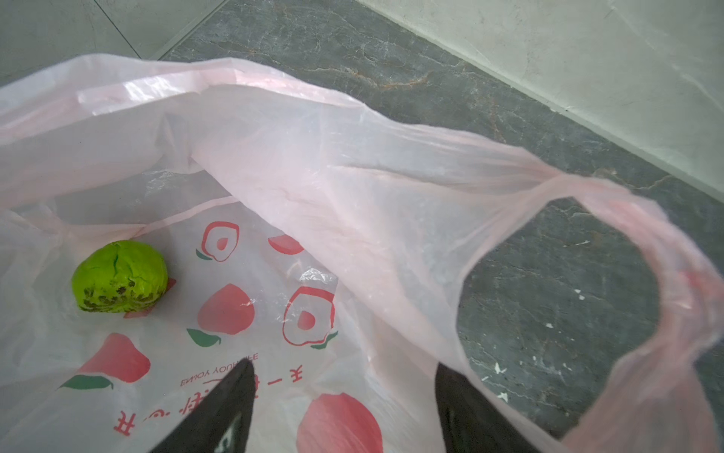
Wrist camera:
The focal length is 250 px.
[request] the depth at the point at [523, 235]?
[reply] Looks like 12.2 inches.
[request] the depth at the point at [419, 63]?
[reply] Looks like 15.1 inches.
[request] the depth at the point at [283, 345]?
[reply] Looks like 10.2 inches.
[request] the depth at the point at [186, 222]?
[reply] Looks like 12.3 inches.
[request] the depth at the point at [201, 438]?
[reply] Looks like 2.4 inches.
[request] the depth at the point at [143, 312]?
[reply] Looks like 10.7 inches.
